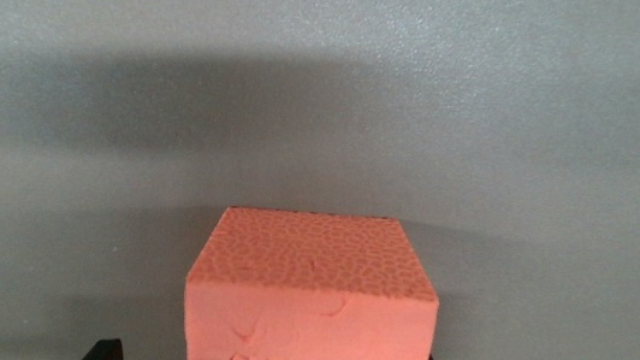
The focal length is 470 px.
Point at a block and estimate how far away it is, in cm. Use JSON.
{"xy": [312, 306], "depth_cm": 11.1}
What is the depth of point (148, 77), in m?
0.151
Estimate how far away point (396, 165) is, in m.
0.154
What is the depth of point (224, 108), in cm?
15.2
